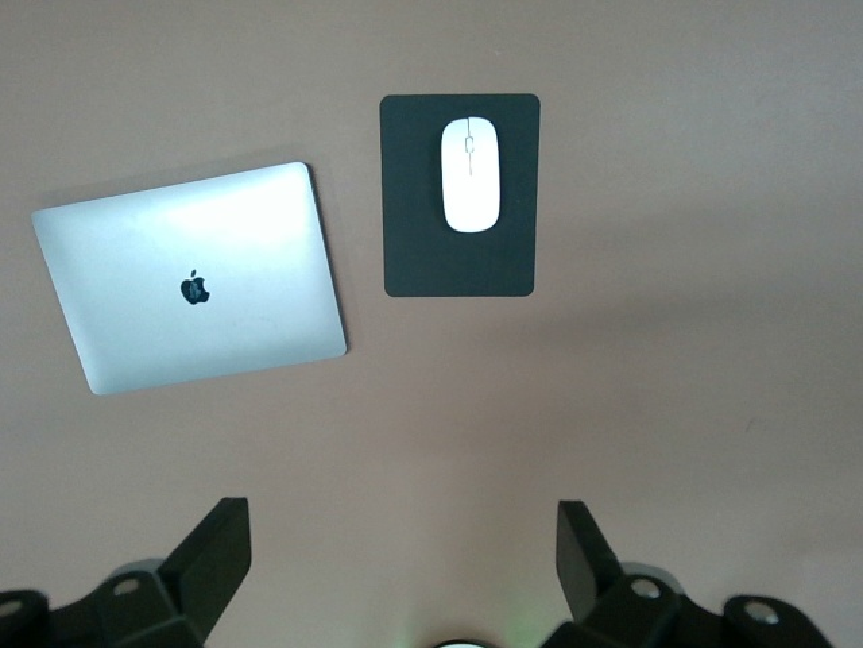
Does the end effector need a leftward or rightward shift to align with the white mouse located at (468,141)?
Right, that's it.
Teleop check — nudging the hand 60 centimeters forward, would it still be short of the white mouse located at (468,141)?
no
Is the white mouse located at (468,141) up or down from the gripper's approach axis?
It's up.
